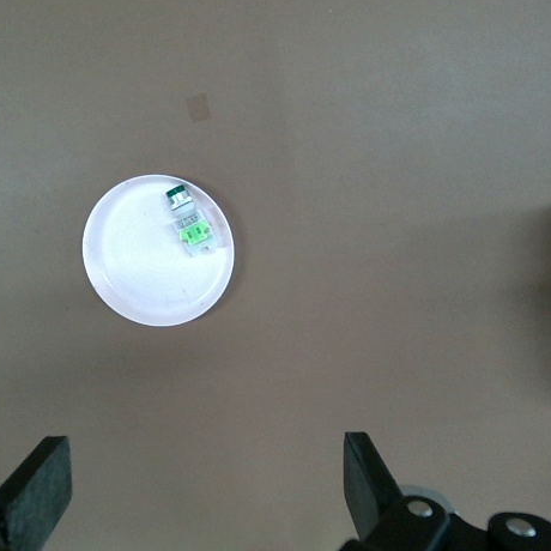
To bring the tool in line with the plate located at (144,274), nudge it left.
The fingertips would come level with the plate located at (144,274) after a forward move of 16.5 inches.
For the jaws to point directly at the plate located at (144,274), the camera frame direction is up.
